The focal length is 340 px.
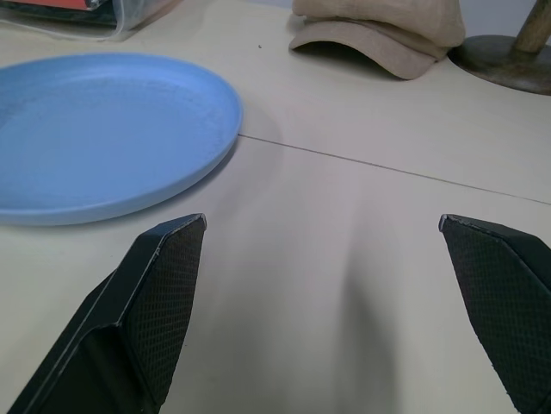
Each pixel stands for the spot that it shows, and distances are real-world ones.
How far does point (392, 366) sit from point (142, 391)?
0.11 m

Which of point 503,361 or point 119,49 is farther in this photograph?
point 119,49

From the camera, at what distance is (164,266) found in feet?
0.24

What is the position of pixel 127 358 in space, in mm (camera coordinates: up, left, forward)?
(-27, 26, 60)

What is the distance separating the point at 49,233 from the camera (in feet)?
0.54

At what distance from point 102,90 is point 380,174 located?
0.23 metres

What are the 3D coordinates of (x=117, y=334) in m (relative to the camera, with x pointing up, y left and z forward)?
(-0.022, 0.026, 0.057)

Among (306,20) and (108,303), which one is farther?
(306,20)

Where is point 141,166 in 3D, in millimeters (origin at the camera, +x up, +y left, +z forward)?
(26, 83, 217)

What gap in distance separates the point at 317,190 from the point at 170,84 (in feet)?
0.52

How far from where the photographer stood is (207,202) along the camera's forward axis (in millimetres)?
195

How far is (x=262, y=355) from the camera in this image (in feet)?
0.45

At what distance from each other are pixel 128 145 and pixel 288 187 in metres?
0.11

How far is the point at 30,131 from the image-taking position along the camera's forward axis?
0.23m

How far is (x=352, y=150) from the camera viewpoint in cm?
25.3

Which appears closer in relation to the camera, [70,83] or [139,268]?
[139,268]

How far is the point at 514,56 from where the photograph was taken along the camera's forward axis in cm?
41.1

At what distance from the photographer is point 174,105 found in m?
0.27

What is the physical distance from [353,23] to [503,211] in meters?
0.24

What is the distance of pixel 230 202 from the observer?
198 millimetres

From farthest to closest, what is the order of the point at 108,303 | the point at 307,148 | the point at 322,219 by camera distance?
the point at 307,148, the point at 322,219, the point at 108,303

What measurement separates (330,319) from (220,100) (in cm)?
18.5

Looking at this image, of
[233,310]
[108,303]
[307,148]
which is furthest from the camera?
[307,148]
